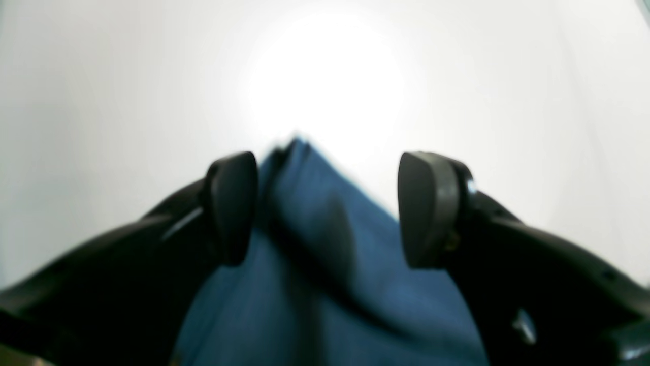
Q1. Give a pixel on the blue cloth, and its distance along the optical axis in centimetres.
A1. x=325, y=265, 16.3 cm

